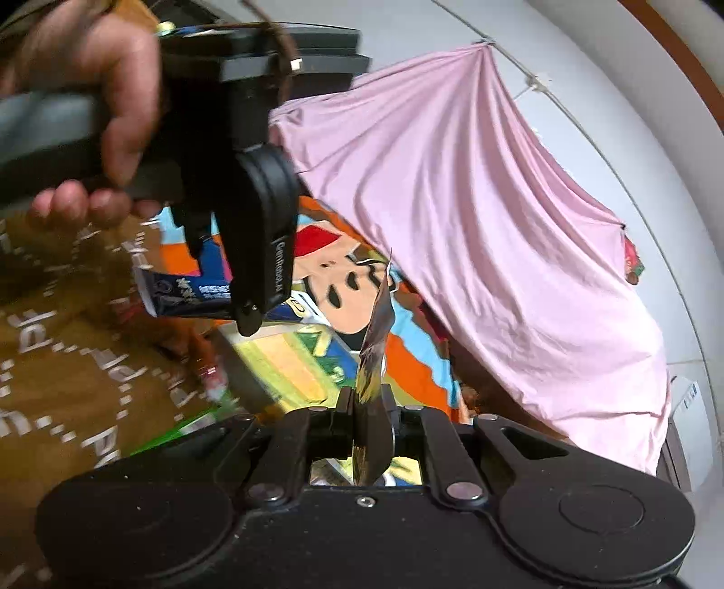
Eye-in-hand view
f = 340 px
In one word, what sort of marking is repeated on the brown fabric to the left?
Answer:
Letters
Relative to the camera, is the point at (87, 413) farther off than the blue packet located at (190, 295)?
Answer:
no
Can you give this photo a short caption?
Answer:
A hand works a black gripper holding a dark blue packet near a colourful cartoon print, with a pink cloth hanging behind.
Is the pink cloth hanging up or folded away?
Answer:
The pink cloth is hanging up, draped from a line.
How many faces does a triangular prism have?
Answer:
Five faces
